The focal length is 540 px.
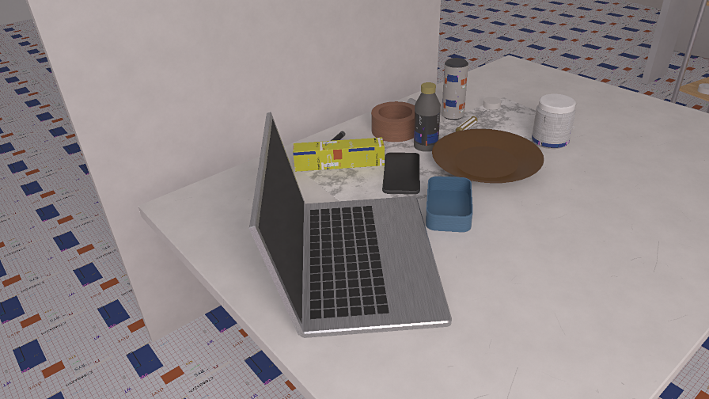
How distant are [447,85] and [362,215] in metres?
0.444

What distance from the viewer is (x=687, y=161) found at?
1090 mm

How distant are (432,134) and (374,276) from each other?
0.423 m

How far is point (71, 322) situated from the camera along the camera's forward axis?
1644mm

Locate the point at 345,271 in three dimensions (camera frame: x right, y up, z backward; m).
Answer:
(-0.014, -0.112, -0.839)

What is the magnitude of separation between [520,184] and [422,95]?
265 mm

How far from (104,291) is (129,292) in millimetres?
85

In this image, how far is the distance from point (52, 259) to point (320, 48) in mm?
1204

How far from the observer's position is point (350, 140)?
1.118 m

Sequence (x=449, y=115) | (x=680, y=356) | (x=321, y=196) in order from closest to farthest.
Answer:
(x=680, y=356), (x=321, y=196), (x=449, y=115)

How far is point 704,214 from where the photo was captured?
0.945m

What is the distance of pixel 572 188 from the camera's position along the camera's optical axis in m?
1.027

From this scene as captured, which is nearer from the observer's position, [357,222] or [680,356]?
[680,356]

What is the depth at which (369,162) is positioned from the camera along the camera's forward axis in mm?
1112

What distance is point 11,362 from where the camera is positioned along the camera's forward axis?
1526 millimetres

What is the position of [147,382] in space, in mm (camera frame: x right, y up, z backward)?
(-552, -489, -1453)

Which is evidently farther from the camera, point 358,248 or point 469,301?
point 358,248

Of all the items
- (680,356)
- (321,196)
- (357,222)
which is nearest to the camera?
(680,356)

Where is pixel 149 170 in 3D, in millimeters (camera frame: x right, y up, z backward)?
(-504, 71, -1336)

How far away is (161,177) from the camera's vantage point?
1.365 metres

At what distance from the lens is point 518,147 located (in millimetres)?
1136

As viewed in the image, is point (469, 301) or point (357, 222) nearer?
point (469, 301)

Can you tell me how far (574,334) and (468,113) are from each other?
68.8 cm
